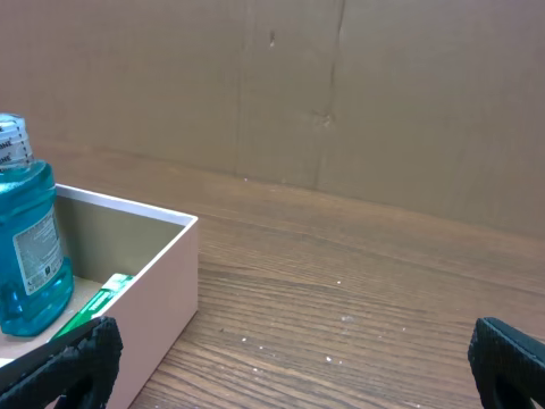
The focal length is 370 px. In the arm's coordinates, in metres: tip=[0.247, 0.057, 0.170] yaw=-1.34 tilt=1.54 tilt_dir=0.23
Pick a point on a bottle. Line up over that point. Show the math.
Bottle: pixel (9, 199)
Spot straight below the gripper: below the picture
Offset right in the picture ~ -0.191 m
Offset up in the picture ~ 0.157 m
Picture right, in the arm's axes = (cos(yaw), sin(yaw)) = (cos(-1.34), sin(-1.34)) = (0.229, -0.973)
Picture up, in the arm's axes = (-sin(yaw), cos(yaw)) = (0.973, 0.229)
Move = offset right * picture right + offset up * picture up = -0.191 * (0.229, -0.973) + 0.157 * (0.973, 0.229) = (0.109, 0.222) m
Target = tip + move = (0.247, 0.057) + (0.109, 0.222) = (0.356, 0.279) m
Distance to move = sqrt(0.109**2 + 0.222**2) = 0.247 m
Lined up already (within 0.02 m)? 0.247 >= 0.02, so no
